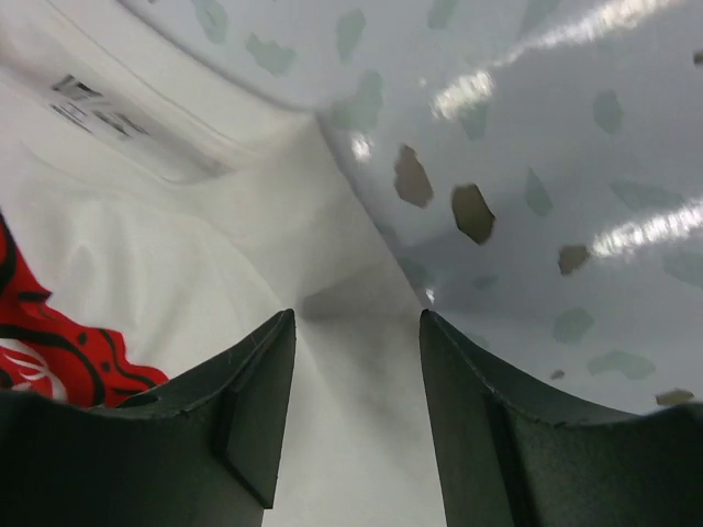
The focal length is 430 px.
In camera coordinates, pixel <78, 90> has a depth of 0.178 meters.
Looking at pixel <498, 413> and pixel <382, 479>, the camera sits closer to pixel <498, 413>.
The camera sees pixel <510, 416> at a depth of 0.063 meters.
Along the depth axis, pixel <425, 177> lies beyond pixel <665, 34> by 0.034 meters.
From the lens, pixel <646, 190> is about 0.122 meters away.
